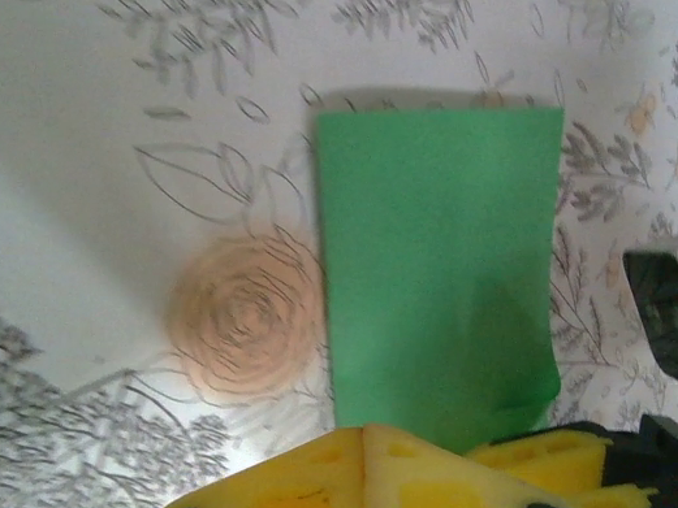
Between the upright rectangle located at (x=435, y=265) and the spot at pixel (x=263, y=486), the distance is four inches.
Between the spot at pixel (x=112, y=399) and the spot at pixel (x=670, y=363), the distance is six inches.
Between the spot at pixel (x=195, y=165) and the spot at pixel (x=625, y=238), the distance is seven inches.
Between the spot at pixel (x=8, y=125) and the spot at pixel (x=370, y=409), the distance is four inches.
